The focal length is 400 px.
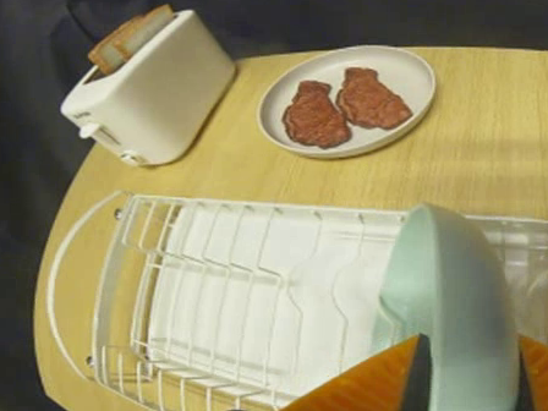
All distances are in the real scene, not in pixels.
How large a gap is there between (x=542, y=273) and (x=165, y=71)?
44.0 cm

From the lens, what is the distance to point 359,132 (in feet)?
1.285

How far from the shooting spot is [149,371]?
377mm

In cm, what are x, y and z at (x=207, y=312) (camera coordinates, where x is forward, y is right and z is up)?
(37.0, -7.0, -11.1)

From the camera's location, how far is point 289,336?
32.1 centimetres

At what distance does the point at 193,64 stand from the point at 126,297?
0.309m

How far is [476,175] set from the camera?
32.1 centimetres

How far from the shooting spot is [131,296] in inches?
16.73

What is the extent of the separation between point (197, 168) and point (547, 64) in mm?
429

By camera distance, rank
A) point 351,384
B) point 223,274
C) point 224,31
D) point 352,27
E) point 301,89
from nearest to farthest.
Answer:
point 351,384, point 223,274, point 301,89, point 352,27, point 224,31

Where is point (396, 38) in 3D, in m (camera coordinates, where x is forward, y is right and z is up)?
(0.517, 0.156, 0.279)

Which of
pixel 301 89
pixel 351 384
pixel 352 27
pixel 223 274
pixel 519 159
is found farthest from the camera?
pixel 352 27

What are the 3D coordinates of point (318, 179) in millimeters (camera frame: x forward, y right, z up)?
(388, 43, 29)

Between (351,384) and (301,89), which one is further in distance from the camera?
(301,89)

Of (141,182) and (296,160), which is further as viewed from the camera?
(141,182)

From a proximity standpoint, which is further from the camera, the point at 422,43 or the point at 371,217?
the point at 422,43

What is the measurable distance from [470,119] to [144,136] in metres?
0.353

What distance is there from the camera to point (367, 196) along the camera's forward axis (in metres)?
0.355

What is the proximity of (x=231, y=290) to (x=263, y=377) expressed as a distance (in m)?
0.094

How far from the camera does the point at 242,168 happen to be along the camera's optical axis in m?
0.440

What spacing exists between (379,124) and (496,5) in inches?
10.10

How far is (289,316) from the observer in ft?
1.081

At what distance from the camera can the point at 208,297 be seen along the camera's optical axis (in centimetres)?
37.6
